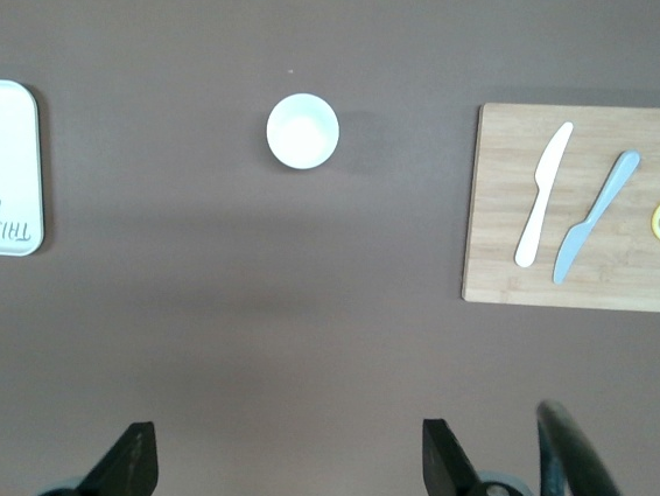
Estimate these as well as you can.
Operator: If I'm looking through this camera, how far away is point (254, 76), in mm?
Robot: About 553mm
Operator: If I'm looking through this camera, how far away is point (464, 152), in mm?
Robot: About 556mm
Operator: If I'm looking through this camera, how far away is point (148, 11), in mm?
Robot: About 545mm
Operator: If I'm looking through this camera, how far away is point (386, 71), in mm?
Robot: About 546mm
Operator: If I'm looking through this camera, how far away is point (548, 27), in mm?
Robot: About 532mm
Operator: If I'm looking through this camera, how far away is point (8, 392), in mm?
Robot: About 628mm
